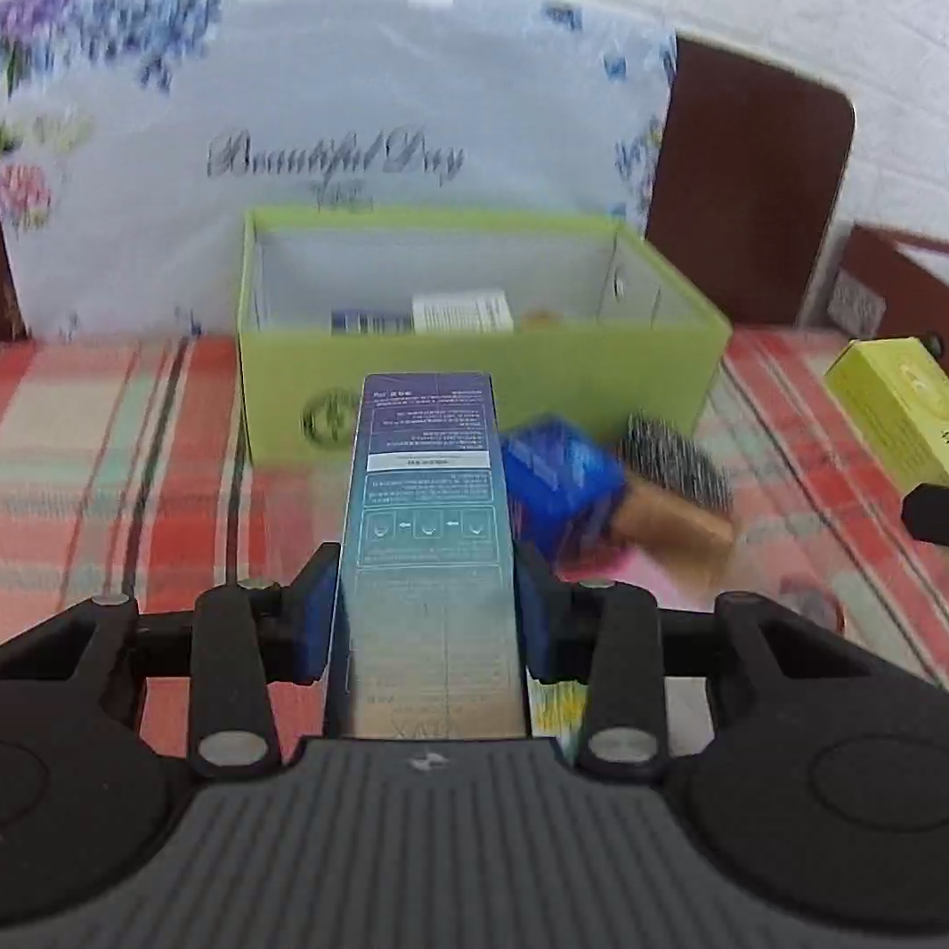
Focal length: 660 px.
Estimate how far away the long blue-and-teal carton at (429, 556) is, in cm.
13.6
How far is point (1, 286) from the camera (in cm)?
42.0
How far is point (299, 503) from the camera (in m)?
0.345
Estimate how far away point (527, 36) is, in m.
0.400
